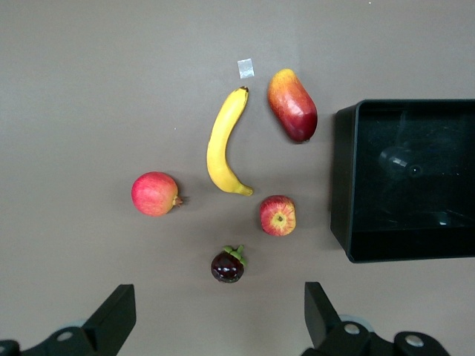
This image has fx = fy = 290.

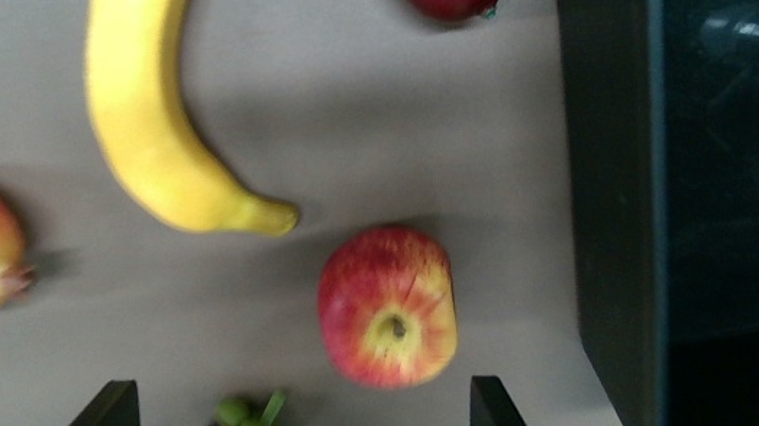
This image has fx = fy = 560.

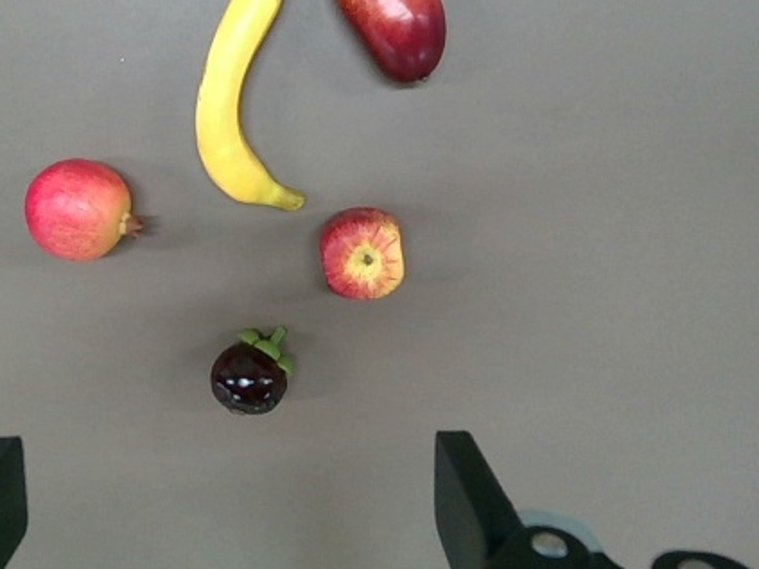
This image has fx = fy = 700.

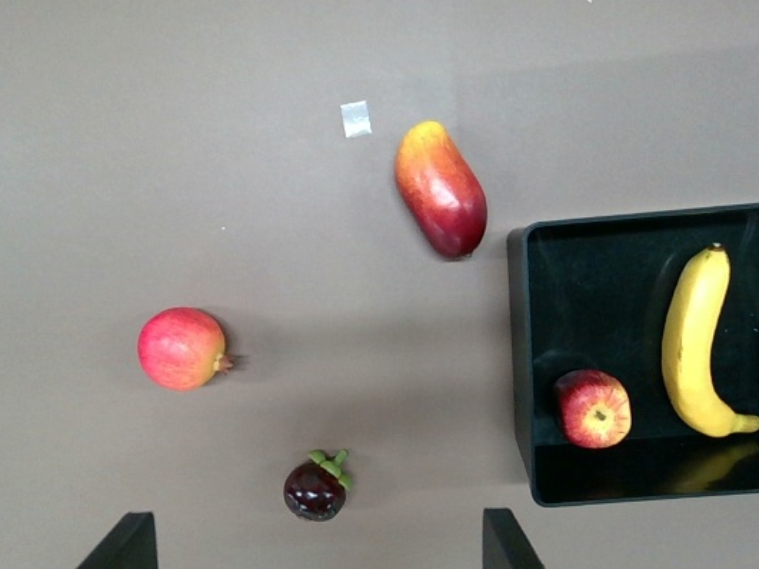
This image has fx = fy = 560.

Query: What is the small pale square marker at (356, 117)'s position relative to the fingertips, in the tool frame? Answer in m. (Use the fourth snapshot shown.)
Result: right: 0.009 m / up: 0.211 m / forward: 0.363 m
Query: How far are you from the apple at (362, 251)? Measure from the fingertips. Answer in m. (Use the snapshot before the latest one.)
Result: 0.354 m
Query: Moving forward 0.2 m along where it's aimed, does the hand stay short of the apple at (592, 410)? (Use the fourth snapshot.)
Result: yes
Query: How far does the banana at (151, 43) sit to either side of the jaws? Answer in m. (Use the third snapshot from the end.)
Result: left: 0.070 m
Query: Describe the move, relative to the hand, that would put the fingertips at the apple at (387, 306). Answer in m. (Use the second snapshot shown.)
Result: right: 0.029 m / up: 0.000 m / forward: 0.078 m
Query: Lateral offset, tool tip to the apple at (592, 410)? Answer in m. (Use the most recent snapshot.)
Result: right: 0.217 m
